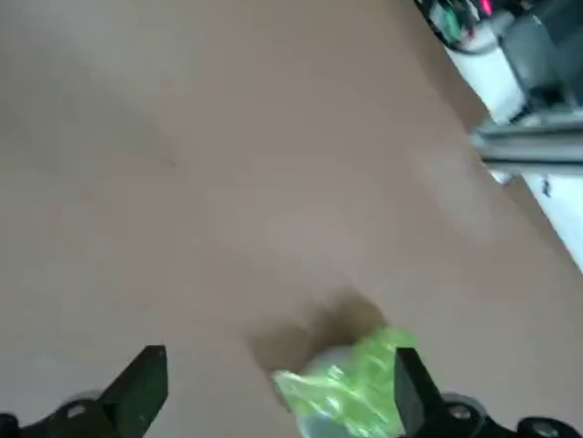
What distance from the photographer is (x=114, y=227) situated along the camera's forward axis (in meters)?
0.363

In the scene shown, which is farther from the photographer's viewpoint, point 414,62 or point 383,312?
point 383,312

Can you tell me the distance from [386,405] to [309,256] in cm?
17.6

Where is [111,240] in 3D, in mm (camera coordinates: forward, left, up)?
(364, 168, -21)

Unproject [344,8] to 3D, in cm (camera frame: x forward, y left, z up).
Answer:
(37.8, -5.2, 20.6)

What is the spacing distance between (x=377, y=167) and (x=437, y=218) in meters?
0.096

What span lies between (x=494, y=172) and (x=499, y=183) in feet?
0.069

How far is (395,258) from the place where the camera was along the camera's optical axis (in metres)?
0.432

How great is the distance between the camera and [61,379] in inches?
14.66

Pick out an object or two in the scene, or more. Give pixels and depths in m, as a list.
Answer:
- lettuce (358, 385): 0.392 m

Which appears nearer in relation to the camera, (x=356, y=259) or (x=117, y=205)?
(x=117, y=205)

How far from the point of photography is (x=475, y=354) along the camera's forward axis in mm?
478

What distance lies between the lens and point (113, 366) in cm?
38.1

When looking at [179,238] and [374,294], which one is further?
[374,294]

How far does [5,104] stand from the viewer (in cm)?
33.0

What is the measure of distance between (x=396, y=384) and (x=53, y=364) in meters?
0.361

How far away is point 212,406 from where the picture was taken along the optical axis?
41.0 centimetres

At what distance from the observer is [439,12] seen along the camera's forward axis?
391 millimetres
